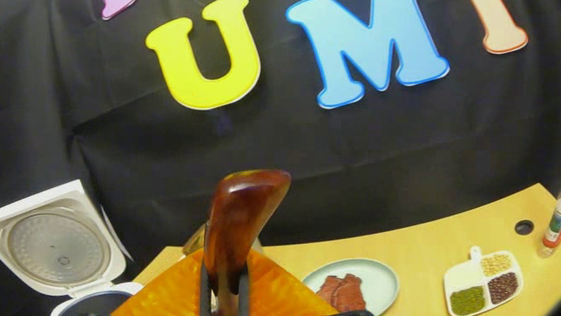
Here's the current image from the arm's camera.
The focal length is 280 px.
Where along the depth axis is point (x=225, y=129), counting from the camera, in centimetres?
approx. 74.3 centimetres

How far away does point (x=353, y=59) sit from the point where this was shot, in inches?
approx. 24.0 inches

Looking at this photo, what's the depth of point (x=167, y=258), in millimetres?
approx. 795 millimetres

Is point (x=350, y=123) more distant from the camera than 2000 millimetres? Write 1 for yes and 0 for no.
0

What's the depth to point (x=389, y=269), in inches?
approx. 19.2 inches

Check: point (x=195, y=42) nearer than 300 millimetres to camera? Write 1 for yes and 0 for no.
0

